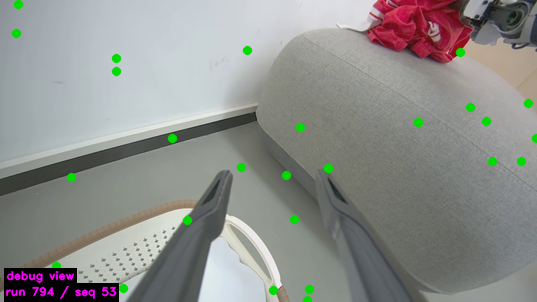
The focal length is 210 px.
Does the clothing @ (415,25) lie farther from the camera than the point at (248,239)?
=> Yes.
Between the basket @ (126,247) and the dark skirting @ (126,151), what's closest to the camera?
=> I'd say the basket.
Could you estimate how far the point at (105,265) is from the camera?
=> Depth: 0.252 m.
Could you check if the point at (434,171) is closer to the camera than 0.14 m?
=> No.
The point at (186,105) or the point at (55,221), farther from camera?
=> The point at (186,105) sits farther back.
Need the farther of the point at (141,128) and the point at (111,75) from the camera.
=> The more distant is the point at (141,128).
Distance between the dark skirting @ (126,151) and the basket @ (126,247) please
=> The distance is about 0.285 m.
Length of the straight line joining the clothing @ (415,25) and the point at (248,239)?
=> They're about 0.457 m apart.
